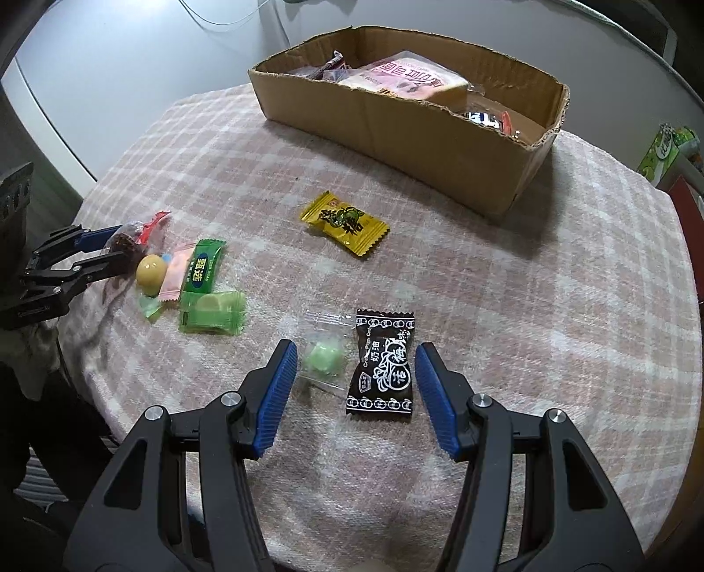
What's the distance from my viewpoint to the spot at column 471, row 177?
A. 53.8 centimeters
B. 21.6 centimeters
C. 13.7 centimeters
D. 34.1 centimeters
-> C
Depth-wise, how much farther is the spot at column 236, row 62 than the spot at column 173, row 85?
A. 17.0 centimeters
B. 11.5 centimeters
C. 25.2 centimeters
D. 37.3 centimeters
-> B
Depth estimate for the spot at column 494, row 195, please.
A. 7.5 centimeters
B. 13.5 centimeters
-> B
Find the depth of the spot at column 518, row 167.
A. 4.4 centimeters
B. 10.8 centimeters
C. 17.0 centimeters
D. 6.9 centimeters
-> B
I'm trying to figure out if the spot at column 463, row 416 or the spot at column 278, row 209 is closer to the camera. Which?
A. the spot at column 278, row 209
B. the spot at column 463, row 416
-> B
